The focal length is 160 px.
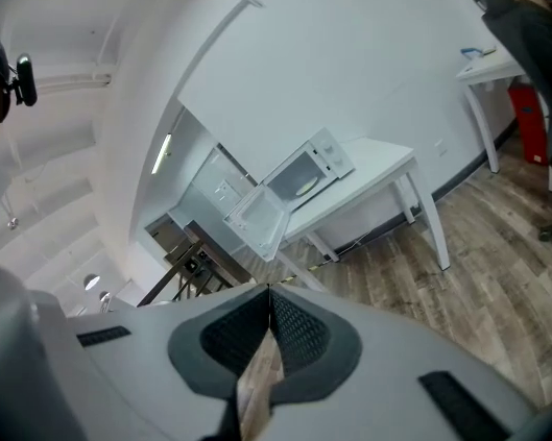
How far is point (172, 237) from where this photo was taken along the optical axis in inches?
165.42

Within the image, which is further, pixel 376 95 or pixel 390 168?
pixel 376 95

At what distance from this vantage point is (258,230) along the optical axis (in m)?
0.679

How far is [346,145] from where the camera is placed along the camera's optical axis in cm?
102.0

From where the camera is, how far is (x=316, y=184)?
85.2 centimetres

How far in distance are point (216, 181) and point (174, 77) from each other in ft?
9.938

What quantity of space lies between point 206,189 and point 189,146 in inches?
49.76

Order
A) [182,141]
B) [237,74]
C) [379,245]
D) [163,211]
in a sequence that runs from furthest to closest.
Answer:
[163,211] → [182,141] → [379,245] → [237,74]

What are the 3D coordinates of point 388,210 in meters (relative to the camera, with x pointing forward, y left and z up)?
(1.190, -0.961, 0.075)

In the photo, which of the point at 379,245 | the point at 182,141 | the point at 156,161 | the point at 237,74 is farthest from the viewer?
the point at 182,141

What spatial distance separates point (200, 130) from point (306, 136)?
2944mm

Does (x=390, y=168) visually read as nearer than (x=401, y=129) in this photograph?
Yes

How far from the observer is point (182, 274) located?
2858 millimetres

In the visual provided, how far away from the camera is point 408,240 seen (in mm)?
1048

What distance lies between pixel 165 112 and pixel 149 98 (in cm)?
28.0

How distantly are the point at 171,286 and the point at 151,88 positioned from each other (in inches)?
156.01

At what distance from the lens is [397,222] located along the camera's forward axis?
1.214m

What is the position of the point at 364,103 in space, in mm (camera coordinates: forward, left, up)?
(838, -617, 787)

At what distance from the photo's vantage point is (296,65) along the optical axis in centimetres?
79.6

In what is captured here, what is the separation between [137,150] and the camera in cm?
144.7

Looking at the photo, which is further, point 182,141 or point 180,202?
point 180,202

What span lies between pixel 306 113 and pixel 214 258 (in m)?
2.084

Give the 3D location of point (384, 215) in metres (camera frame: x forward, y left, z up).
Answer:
(1.226, -0.941, 0.033)
